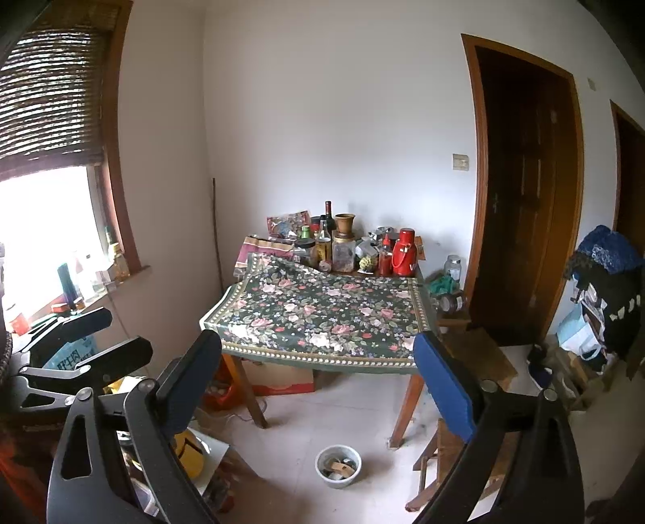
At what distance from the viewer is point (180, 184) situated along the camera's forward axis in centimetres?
114.7

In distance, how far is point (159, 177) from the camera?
0.99 meters

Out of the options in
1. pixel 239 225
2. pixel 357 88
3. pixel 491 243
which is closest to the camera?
pixel 357 88

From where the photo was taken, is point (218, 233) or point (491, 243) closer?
point (218, 233)

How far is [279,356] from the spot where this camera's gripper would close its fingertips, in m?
0.67

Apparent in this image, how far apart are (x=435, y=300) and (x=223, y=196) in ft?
4.44

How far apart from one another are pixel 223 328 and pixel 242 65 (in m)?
1.41

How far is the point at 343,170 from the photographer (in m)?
1.21

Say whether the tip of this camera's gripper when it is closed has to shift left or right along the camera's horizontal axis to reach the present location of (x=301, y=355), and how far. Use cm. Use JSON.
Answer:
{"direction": "left", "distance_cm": 4.3}

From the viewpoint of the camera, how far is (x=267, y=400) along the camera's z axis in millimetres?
1264

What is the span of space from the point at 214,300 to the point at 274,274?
707 millimetres

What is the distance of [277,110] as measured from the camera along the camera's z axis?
3.759 feet

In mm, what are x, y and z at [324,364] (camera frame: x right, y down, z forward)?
(27, 297, 707)

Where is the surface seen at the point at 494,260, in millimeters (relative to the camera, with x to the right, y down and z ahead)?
(1670, -56, 1888)

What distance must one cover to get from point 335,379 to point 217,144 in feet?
5.24

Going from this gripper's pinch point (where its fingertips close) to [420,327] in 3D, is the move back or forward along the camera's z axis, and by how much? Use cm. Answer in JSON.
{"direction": "forward", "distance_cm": 55.2}

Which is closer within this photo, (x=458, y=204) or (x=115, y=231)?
(x=115, y=231)

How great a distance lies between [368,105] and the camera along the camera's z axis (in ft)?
3.39

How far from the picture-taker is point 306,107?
1.11 m

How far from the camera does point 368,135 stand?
1.10 meters

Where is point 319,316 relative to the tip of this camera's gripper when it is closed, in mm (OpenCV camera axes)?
(11, 123, 658)

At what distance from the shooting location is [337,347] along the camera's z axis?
2.183ft

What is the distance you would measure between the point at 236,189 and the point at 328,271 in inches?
30.62

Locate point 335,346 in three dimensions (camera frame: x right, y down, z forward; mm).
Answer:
(54, 223, 666)

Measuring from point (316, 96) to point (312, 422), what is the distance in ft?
5.56

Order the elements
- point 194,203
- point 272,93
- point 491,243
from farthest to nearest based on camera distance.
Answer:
point 491,243 → point 194,203 → point 272,93

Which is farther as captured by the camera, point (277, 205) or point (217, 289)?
point (217, 289)
